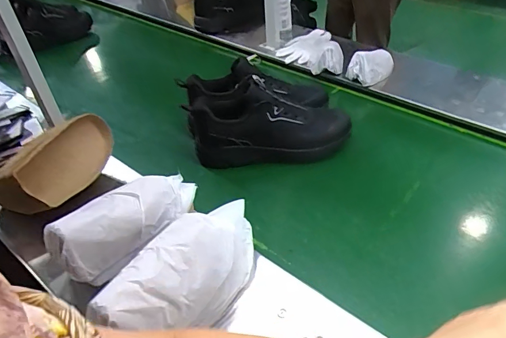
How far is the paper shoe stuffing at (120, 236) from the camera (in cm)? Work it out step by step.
Edges: (56, 263), (197, 187)
True size ≈ 23.8 cm
Size in pixels = √((197 − 56)² + (263 − 187)²) = 160 px
Focal length ≈ 380 px
Depth = focal length × true size ÷ size in pixels = 380 × 23.8 ÷ 160 = 56.5 cm
